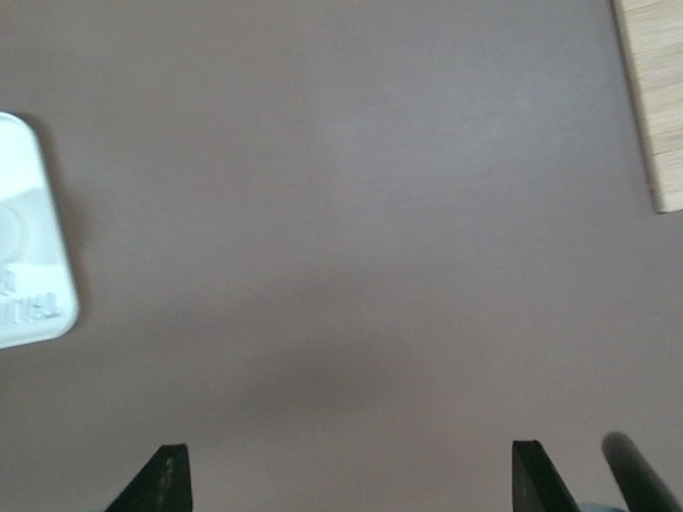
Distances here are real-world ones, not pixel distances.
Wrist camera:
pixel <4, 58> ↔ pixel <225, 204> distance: 24.9 cm
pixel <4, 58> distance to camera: 53.9 cm
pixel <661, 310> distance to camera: 50.5 cm
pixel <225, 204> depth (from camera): 53.5 cm
